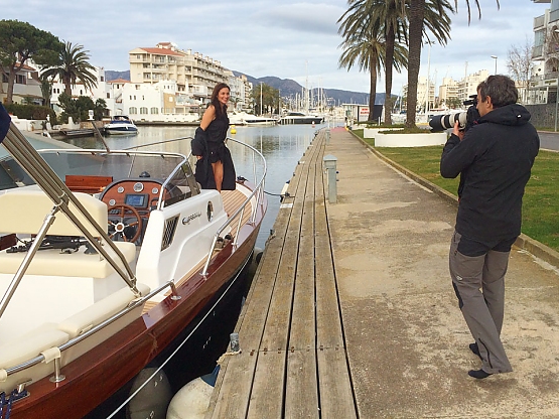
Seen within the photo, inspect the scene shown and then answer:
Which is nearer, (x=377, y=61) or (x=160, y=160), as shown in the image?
(x=160, y=160)

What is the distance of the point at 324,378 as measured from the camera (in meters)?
3.32

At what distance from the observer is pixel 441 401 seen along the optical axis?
3022 mm

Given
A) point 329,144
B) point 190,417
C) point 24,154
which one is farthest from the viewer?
point 329,144

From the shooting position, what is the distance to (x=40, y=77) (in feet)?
203

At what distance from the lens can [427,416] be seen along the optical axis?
288 cm

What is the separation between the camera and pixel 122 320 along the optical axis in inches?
124

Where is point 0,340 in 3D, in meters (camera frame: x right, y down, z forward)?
(-1.74, 0.82, 3.23)

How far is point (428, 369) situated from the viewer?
3397mm

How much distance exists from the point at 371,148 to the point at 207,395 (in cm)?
1922

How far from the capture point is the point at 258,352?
375cm

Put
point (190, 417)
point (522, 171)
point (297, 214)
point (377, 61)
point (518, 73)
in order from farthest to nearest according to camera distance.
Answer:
point (518, 73), point (377, 61), point (297, 214), point (190, 417), point (522, 171)

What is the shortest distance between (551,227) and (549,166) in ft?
23.3

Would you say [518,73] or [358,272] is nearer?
[358,272]

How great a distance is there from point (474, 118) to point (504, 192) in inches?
18.6

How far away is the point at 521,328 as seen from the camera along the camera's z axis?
3903 millimetres

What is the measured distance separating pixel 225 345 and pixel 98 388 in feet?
9.24

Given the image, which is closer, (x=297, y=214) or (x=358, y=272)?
(x=358, y=272)

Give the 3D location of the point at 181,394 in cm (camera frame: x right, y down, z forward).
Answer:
(-69, 131, 369)

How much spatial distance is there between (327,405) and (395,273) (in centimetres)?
260

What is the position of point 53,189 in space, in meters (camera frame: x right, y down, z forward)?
(-1.09, -0.09, 2.50)

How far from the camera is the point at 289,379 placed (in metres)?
3.35

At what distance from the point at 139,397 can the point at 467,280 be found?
2245 mm
